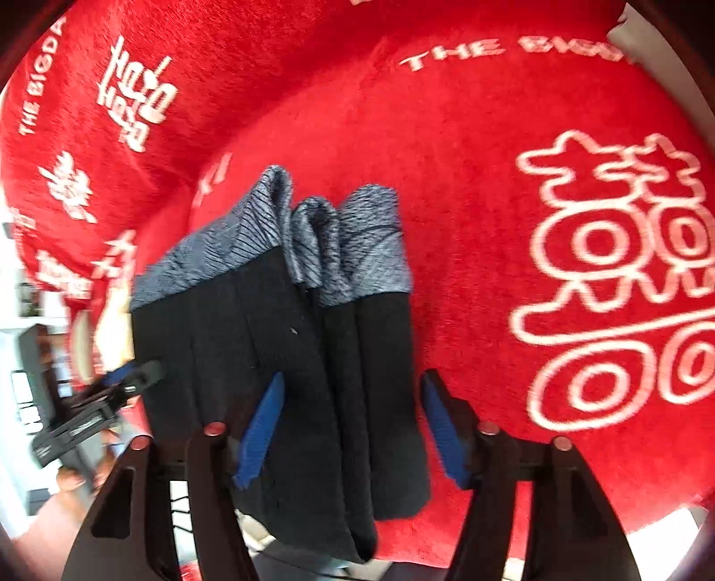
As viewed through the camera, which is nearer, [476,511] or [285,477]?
[476,511]

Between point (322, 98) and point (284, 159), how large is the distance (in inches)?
2.99

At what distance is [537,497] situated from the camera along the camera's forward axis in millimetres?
51

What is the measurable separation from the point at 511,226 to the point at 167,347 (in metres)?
0.242

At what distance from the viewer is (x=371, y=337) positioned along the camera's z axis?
0.107 metres

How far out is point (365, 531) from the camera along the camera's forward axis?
0.099m

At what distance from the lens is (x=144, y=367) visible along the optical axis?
180 millimetres

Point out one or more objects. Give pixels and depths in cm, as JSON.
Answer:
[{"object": "red blanket", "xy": [492, 157], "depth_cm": 12.8}, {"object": "pants", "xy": [277, 349], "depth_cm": 11.3}]

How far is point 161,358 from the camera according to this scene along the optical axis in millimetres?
182

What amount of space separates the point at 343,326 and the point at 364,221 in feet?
0.154

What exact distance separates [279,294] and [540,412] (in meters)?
0.135

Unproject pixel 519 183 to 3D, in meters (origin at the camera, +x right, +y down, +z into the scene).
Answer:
(0.092, -0.066, 0.119)

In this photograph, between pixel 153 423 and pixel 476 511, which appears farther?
pixel 153 423

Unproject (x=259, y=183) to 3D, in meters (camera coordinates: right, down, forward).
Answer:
(-0.038, -0.051, 0.103)

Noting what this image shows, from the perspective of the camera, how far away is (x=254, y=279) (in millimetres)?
113

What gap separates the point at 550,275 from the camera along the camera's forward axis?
4.27 inches

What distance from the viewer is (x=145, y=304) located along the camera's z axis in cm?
18.8
